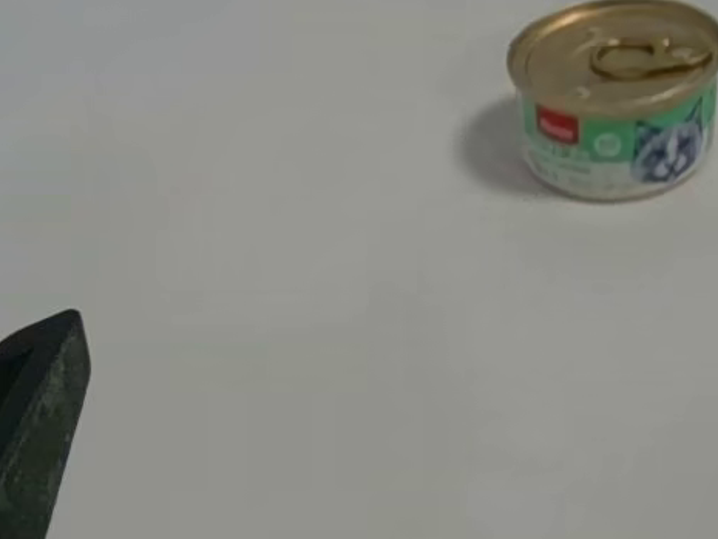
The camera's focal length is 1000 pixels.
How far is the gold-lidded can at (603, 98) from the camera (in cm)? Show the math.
Real size: about 5.9 cm
Opposite edges: (519, 98), (715, 98)
Size in the image = 715 - 519 = 196 px
Distance = focal length * real size / size in the image = 1000 * 5.9 / 196 = 30.1 cm
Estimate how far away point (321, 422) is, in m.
0.279
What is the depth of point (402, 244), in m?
0.326
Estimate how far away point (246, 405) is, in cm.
29.0
